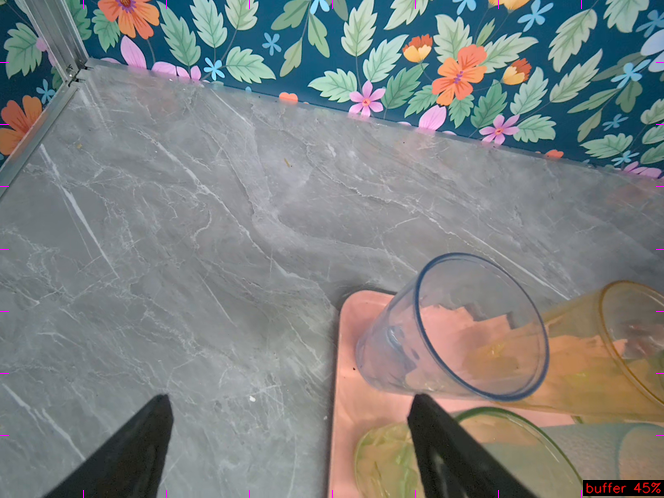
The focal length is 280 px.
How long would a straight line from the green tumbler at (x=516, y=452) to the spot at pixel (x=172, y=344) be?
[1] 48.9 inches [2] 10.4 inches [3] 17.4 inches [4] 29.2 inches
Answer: [2] 10.4 inches
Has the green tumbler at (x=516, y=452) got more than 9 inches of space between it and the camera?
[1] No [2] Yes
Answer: [1] No
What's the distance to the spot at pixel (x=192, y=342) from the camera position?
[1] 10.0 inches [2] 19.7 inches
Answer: [1] 10.0 inches
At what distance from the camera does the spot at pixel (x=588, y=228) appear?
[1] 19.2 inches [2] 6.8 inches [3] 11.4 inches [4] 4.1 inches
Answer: [1] 19.2 inches
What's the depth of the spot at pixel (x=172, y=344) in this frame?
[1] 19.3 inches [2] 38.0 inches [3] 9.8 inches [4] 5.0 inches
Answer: [3] 9.8 inches
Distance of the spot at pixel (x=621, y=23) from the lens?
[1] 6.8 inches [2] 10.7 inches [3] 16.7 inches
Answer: [3] 16.7 inches
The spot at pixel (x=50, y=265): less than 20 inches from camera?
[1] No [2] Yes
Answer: [2] Yes
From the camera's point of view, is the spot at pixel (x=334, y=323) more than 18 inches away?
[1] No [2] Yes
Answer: [1] No
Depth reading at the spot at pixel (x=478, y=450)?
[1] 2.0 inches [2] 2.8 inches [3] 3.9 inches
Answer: [2] 2.8 inches
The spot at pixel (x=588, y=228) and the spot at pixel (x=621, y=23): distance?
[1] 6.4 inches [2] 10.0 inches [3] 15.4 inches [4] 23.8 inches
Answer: [2] 10.0 inches
